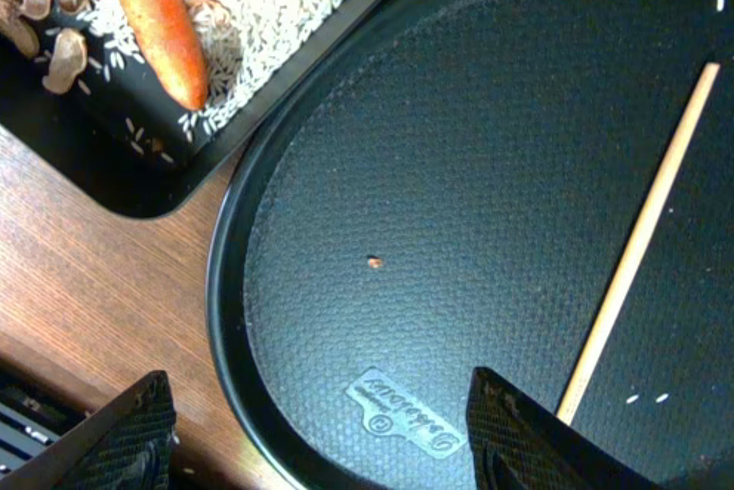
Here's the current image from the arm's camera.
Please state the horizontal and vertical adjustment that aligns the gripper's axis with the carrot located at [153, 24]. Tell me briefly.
It needs 6.5 centimeters left and 6.0 centimeters up.
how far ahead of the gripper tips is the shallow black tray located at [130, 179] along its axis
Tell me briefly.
13.5 centimeters or so.
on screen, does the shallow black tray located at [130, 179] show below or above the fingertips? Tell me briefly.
In the image, the shallow black tray located at [130, 179] is above the fingertips.
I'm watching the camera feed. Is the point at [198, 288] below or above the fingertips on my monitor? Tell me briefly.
In the photo, the point at [198, 288] is above the fingertips.
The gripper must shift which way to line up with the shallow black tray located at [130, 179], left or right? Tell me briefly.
Left, as far as I can tell.
